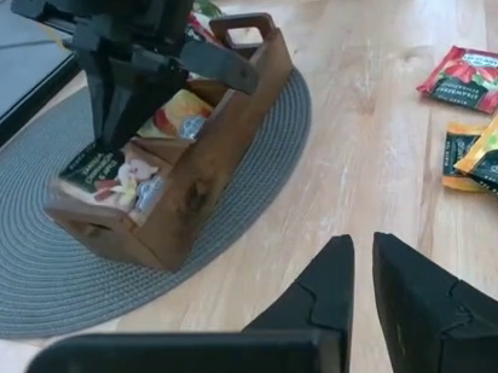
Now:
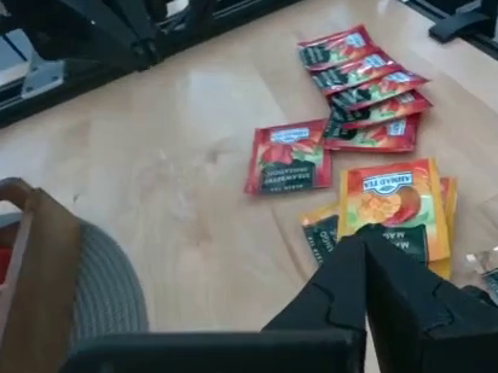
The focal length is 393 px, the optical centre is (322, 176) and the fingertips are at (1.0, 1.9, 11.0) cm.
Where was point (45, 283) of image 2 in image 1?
[257, 92]
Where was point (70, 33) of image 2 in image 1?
out of view
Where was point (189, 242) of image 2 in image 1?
[357, 109]
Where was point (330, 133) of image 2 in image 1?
out of view
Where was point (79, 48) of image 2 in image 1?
out of view
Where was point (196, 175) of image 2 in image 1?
[386, 65]
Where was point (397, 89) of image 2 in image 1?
out of view
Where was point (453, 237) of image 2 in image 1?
out of view
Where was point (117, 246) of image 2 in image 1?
[308, 92]
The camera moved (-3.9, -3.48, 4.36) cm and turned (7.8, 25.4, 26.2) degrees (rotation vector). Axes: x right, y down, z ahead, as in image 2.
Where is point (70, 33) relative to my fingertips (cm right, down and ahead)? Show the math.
Same point in image 1: out of view, so can't triangulate
Estimated depth: about 18.2 cm
Right of the camera: about -11.8 cm
Down from the camera: about -6.7 cm
From the fingertips = (right, down, depth) - fingertips = (-11.8, -6.7, 18.2) - (1.0, 1.9, 11.0) = (-12.8, -8.6, 7.2) cm
Is that point where the fingertips would close? no
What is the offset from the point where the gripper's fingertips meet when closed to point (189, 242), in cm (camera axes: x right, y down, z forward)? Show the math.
Same point in image 1: (357, 109)
Lens distortion: small
Without the rotation = (357, 109) rotated by (-7.8, -25.4, -26.2) degrees = (160, 192)
Parallax in y = 192 - 242 = -50 px
Pixels from centre = 192 - 176 = 16 px
Depth = (focal length * move down - pixels from centre * move ahead) / parallax = (393 * (-3.48) - 16 * 4.36) / (-50) = (-1367.64 - 69.76) / (-50) = -1437.4 / (-50) = 28.7 cm
Right of the camera = (x - centre x) * depth / focal length = (189 - 322) * 28.7 / 393 = -9.7 cm
Down from the camera = (y - centre y) * depth / focal length = (242 - 176) * 28.7 / 393 = 4.8 cm
From the fingertips = (right, down, depth) - fingertips = (-9.7, 4.8, 28.7) - (1.0, 1.9, 11.0) = (-10.7, 2.9, 17.7) cm
Is that point where the fingertips would close? no
